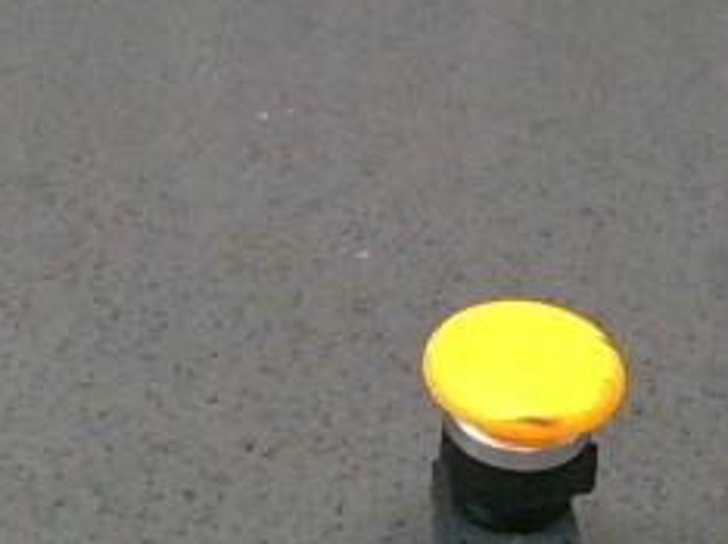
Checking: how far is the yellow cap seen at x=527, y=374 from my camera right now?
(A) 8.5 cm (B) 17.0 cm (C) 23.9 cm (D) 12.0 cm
C
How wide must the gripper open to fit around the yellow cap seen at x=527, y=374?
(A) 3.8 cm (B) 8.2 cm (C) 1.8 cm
A
